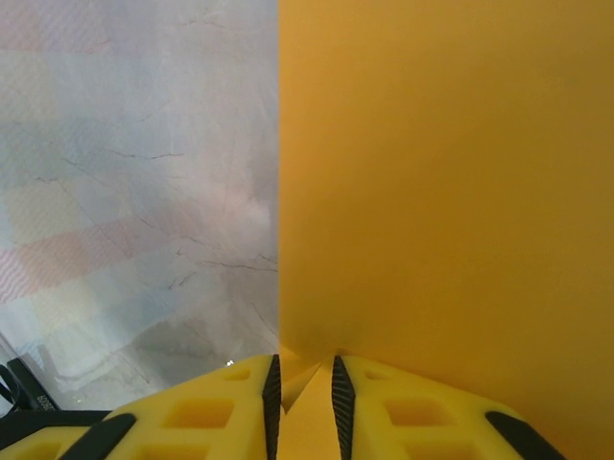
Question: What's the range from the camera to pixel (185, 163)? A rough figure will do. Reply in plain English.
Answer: Relative to the camera, pixel (185, 163) sits at a depth of 11 cm.

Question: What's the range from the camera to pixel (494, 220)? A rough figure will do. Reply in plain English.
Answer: Relative to the camera, pixel (494, 220) sits at a depth of 6 cm.

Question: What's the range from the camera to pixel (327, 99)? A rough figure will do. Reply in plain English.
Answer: Relative to the camera, pixel (327, 99) sits at a depth of 7 cm.

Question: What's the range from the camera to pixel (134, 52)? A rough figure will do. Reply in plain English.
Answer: Relative to the camera, pixel (134, 52) sits at a depth of 11 cm.

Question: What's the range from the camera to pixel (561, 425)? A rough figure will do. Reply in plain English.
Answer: Relative to the camera, pixel (561, 425) sits at a depth of 6 cm.

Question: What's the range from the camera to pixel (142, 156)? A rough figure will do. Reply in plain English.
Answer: Relative to the camera, pixel (142, 156) sits at a depth of 12 cm.

